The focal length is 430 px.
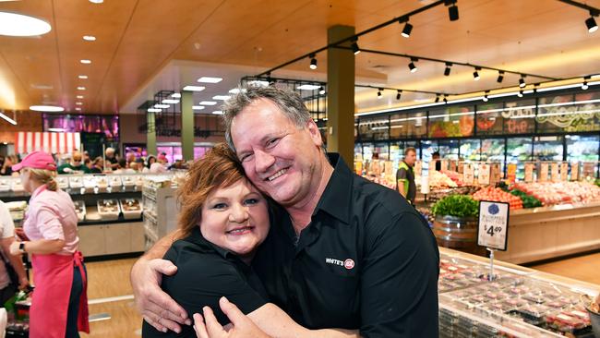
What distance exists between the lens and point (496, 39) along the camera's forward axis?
26.5ft

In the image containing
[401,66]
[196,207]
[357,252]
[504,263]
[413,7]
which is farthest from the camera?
[401,66]

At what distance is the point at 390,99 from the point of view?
53.1ft

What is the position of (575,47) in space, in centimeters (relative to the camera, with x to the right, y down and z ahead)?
(565, -249, 884)

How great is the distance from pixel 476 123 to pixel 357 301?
14.5 m

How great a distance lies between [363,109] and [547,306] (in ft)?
57.9

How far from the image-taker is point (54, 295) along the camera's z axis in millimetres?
3328

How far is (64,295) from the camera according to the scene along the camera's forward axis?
3.37 meters

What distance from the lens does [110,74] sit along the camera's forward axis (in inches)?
437

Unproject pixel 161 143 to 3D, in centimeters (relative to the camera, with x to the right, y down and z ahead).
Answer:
(-733, -134, 2273)

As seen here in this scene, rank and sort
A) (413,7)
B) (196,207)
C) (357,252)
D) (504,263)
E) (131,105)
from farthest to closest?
1. (131,105)
2. (413,7)
3. (504,263)
4. (196,207)
5. (357,252)

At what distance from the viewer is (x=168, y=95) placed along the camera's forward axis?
42.8 feet

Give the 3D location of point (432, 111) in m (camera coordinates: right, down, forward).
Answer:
(5.04, -2.20, 16.39)

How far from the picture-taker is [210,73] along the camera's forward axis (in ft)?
33.5

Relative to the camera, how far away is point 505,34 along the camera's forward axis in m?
7.76

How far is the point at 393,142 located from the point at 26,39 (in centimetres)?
1359

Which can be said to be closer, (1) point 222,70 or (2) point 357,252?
(2) point 357,252

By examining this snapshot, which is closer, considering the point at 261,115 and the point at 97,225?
the point at 261,115

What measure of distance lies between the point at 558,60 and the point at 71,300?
35.4 ft

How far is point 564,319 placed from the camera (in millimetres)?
2090

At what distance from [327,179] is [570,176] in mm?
9320

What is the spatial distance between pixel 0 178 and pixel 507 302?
25.2 ft

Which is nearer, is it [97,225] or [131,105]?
[97,225]
